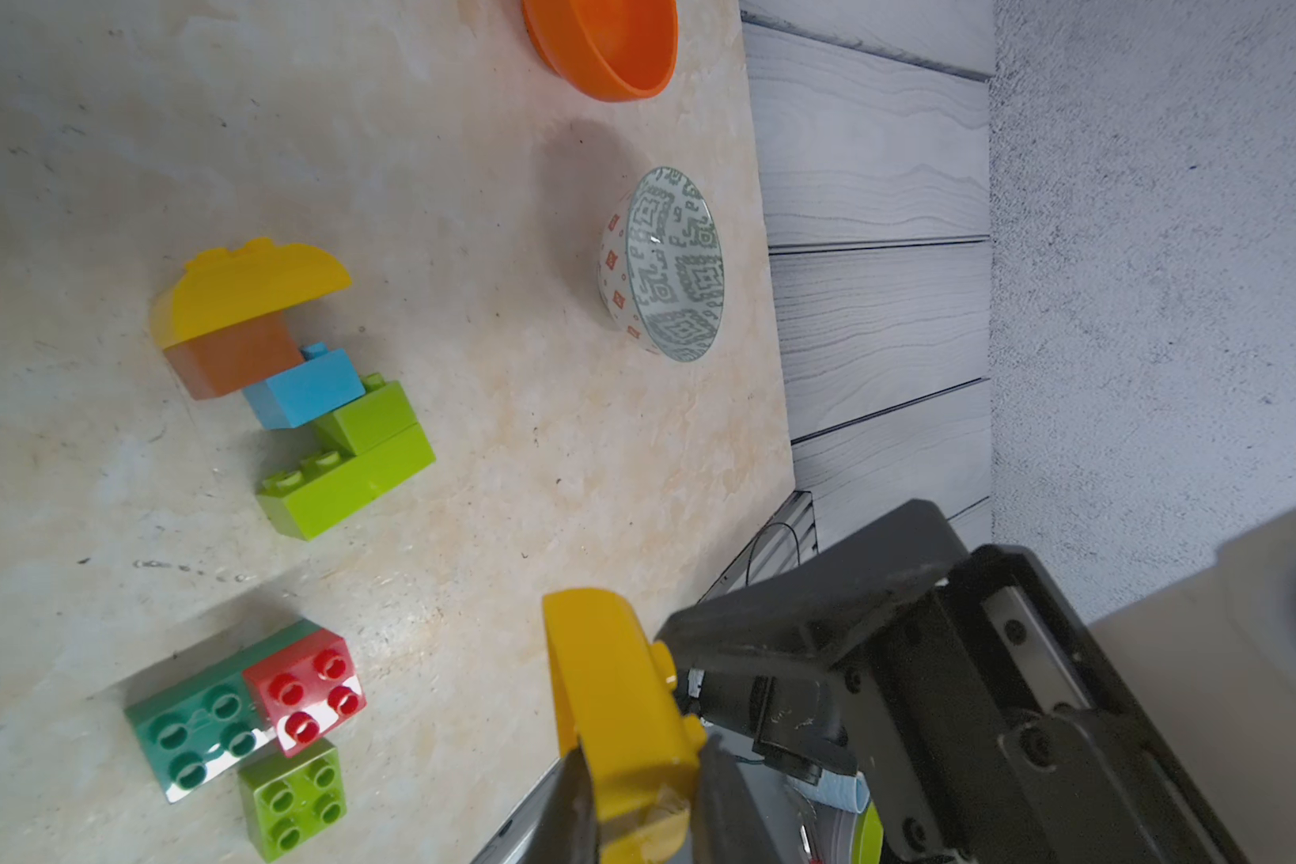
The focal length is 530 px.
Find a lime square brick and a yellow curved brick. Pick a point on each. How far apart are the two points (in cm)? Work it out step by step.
Lime square brick: pixel (296, 801), depth ≈ 21.3 cm
Yellow curved brick: pixel (620, 702), depth ≈ 8.3 cm
Difference in the image plane ≈ 16.3 cm
Depth difference = 21.3 − 8.3 = 13.0 cm
Straight-line distance = √(difference in the image plane² + depth difference²) = √(16.3² + 13.0²) = 20.8 cm
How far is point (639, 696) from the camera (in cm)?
8.4
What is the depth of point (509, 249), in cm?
30.8
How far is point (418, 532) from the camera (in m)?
0.27
